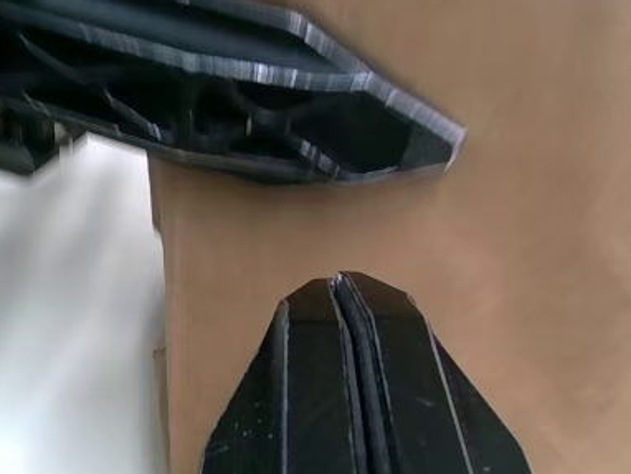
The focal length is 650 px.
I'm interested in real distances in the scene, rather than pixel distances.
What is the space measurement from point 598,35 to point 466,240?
3.8cm

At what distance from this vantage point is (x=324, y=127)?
99 millimetres

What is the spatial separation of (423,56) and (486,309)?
47 millimetres

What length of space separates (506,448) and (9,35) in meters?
0.096

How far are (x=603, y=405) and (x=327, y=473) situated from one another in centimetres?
8.9

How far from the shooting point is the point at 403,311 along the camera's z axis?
7.6cm

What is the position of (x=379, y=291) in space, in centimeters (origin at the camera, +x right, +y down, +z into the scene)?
(0.8, 0.7, 7.9)

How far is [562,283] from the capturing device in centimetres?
11.5

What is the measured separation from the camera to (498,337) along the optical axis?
0.122m

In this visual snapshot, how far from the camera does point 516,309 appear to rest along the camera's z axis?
11.9cm

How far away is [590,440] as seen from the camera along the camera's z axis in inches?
5.14

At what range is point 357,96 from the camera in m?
0.097

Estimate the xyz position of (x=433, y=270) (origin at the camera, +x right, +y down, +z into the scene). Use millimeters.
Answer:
(21, 6, 116)

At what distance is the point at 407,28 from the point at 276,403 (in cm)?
6.4

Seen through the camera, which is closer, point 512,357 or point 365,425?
point 365,425

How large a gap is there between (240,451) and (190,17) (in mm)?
64

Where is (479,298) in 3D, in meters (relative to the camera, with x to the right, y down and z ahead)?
(0.029, 0.011, 0.118)

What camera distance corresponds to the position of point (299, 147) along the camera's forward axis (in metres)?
0.099

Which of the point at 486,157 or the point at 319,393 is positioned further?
the point at 486,157

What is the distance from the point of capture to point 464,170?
4.34 inches

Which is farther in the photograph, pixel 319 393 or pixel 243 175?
pixel 243 175
